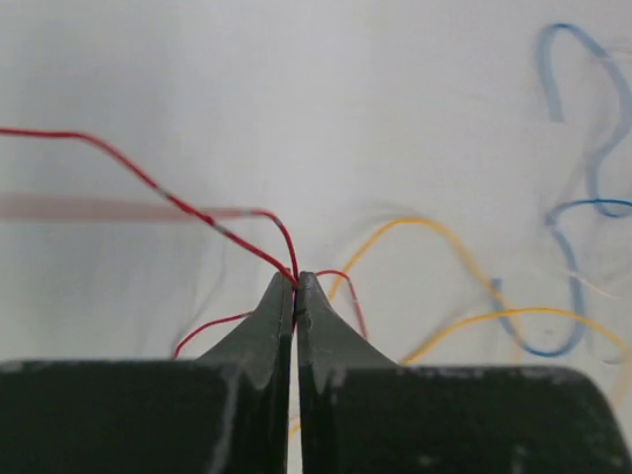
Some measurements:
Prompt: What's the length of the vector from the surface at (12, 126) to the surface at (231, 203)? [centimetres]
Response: Approximately 9 centimetres.

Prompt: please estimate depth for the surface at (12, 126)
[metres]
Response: Approximately 0.16 metres.

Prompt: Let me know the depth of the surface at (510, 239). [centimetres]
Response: Approximately 26 centimetres.

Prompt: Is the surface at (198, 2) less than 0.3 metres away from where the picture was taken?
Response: Yep.

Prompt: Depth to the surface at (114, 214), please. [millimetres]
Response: Approximately 174 millimetres.

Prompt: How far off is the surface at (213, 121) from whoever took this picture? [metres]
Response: Approximately 0.19 metres.

